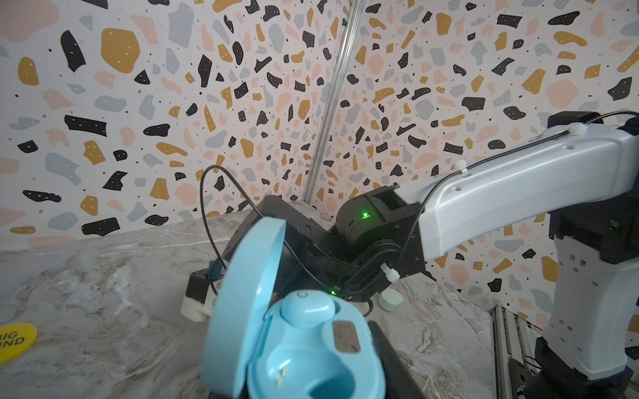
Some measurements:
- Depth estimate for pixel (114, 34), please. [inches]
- I'd estimate 14.6 inches.
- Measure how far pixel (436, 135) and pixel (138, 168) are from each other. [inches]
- roughly 31.4 inches
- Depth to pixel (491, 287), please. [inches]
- Maybe 26.4 inches.
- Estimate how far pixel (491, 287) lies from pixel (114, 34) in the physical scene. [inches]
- Roughly 40.8 inches in a straight line.
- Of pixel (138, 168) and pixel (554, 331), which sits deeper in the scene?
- I'd go with pixel (138, 168).
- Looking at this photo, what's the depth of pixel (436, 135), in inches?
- It's roughly 27.3 inches from the lens.
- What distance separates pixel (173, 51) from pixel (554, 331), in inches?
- That's roughly 31.0 inches.
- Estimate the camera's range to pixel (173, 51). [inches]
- The depth is 17.3 inches.
